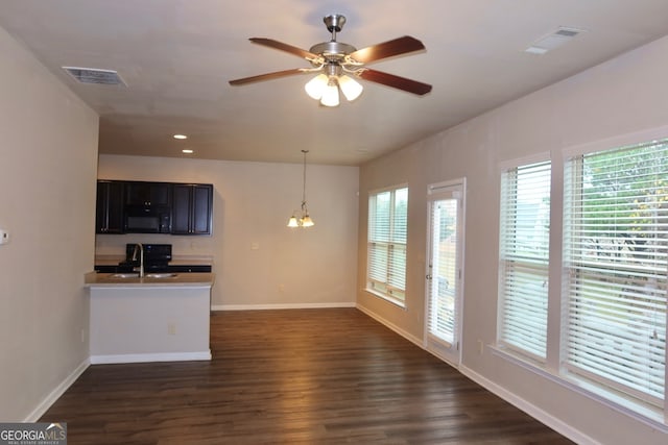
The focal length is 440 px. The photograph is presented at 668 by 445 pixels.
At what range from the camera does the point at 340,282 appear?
8148mm

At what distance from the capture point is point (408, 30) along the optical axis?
2.56 meters

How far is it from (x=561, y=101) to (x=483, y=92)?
0.59 meters

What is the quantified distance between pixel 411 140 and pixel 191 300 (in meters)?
3.34

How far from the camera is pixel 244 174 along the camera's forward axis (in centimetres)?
769

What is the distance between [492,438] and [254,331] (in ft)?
12.2

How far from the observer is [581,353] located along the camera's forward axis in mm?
3146

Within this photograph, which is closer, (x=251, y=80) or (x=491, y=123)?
(x=251, y=80)

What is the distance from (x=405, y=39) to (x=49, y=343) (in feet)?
11.8

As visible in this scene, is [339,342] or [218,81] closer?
[218,81]

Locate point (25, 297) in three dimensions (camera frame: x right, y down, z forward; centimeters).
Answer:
(-219, 53, 310)

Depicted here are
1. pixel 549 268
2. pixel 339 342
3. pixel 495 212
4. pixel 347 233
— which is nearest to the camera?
pixel 549 268

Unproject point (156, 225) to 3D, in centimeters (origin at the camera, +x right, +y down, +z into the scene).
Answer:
(-280, 5, 688)

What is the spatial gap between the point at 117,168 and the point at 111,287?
3.29 metres

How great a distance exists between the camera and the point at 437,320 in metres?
5.18

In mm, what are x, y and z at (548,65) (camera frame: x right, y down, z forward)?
(1480, -1088, 3020)

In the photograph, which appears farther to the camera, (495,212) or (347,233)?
(347,233)

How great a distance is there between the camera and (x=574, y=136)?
3.20 meters

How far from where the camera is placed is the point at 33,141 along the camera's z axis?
3.17 meters

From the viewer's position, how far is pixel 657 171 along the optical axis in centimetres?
264

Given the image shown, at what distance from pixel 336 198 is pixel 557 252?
5128 millimetres

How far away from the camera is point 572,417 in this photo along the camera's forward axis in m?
3.16

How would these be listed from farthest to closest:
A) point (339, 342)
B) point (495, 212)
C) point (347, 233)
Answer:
point (347, 233) → point (339, 342) → point (495, 212)
